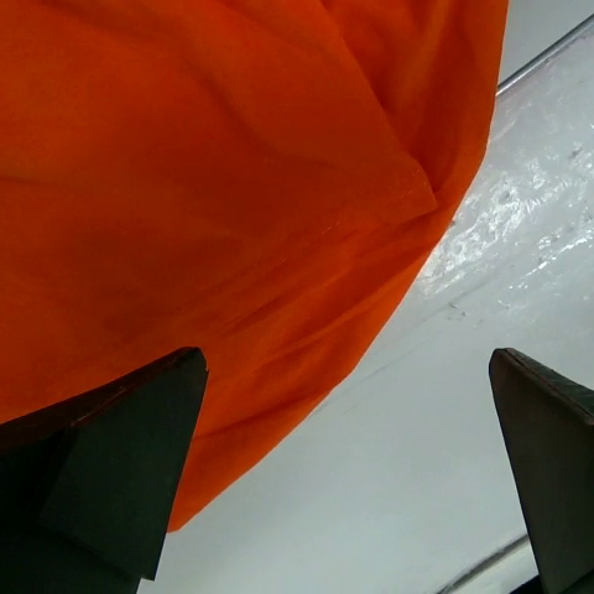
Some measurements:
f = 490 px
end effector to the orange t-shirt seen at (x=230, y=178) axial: 6.5 centimeters
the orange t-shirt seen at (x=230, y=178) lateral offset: 4.3 centimeters to the left
